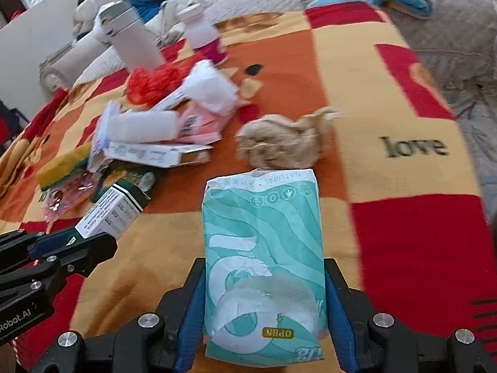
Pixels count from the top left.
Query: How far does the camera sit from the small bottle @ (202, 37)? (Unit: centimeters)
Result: ~37.7 cm
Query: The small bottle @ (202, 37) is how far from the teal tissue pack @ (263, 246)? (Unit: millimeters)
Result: ~383 mm
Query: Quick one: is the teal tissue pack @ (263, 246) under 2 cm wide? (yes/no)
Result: No
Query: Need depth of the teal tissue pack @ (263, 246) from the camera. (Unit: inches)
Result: ~4.3 in
